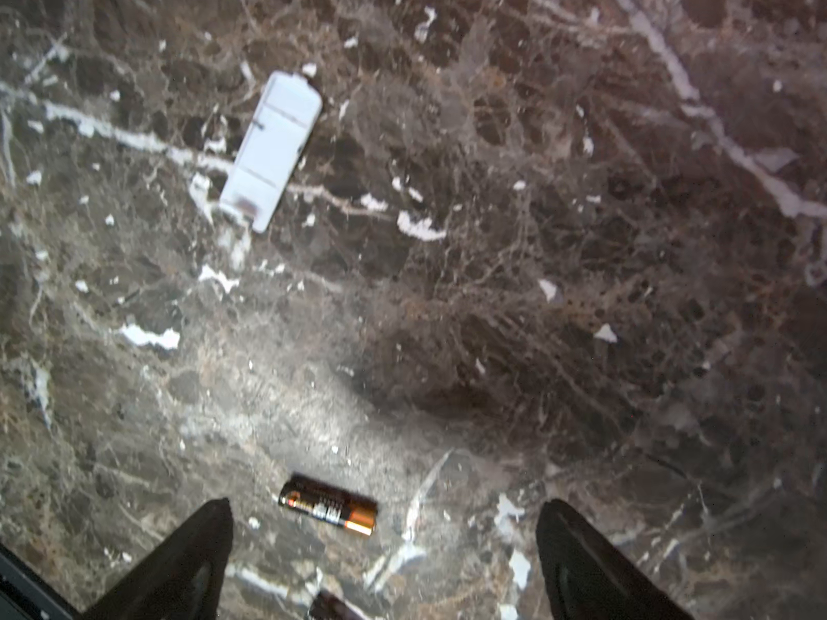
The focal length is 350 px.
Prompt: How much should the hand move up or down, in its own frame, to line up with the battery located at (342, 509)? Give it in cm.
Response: 4.8 cm down.

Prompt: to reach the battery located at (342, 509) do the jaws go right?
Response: No.

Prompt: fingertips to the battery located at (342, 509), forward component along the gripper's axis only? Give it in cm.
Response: 3.9 cm.

